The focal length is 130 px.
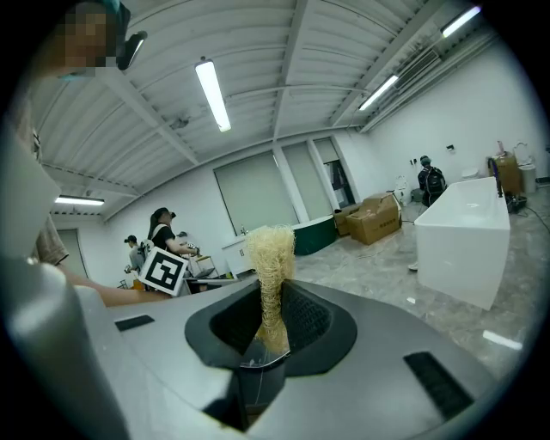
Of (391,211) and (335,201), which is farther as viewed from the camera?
(335,201)

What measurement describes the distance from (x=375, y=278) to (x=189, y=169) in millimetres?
4099

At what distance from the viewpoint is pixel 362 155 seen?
3304 mm

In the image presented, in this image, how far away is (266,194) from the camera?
3.177 meters

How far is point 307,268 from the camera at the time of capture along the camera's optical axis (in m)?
1.986

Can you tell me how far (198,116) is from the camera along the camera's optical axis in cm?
161.8

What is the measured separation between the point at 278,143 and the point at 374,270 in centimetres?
335.1

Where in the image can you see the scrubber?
(270, 259)

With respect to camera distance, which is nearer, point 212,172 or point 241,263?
point 241,263

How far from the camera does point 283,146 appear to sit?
10.441ft

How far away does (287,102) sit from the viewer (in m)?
2.048

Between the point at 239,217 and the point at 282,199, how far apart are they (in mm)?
1146

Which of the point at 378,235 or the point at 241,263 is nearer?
the point at 378,235

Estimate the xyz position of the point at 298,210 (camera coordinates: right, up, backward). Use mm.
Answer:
(588, 160, -3137)

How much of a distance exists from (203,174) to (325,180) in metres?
3.103

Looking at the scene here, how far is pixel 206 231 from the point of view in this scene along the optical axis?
2856mm

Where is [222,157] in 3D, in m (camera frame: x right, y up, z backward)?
(-1.311, 1.500, -2.965)

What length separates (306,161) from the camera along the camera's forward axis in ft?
10.884
